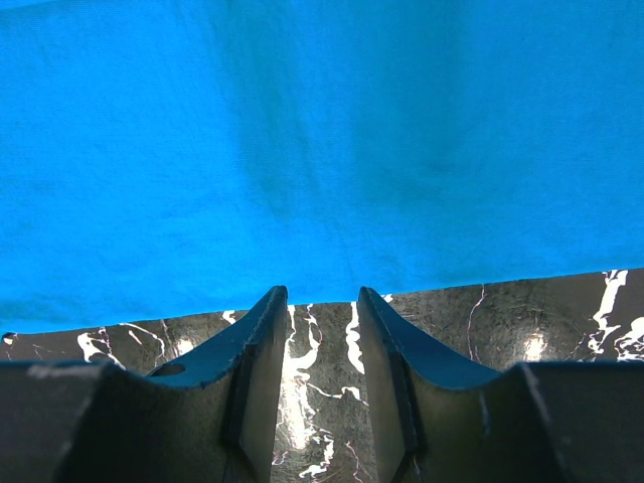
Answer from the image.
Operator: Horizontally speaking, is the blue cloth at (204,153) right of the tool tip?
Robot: no
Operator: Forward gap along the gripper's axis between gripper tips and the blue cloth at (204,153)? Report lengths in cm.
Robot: 5.8 centimeters
